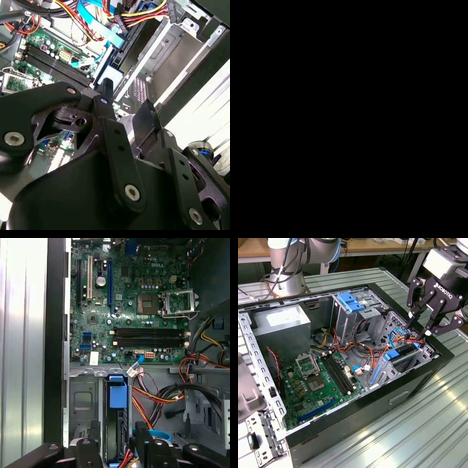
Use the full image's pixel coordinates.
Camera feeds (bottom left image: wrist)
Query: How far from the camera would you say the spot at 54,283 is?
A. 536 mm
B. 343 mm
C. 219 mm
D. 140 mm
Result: C. 219 mm
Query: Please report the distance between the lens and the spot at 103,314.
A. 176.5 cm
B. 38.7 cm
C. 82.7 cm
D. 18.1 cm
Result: B. 38.7 cm
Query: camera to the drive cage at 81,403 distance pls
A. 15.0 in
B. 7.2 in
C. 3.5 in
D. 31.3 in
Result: A. 15.0 in
